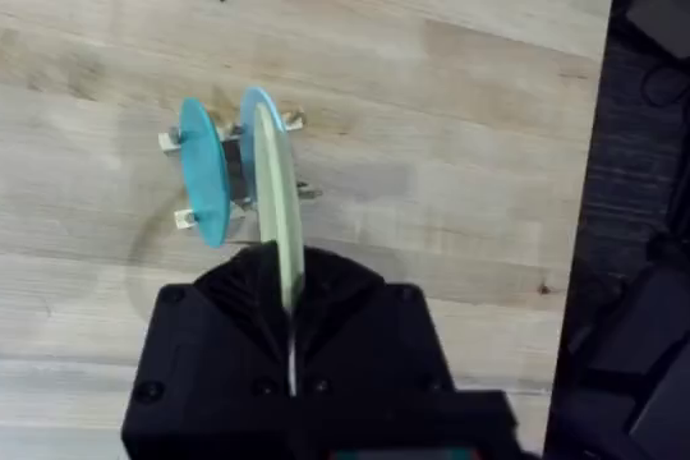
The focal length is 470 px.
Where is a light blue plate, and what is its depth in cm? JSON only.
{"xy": [206, 180], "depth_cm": 35.5}
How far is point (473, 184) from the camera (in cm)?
47.6
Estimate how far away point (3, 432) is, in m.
0.392
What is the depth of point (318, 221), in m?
0.443
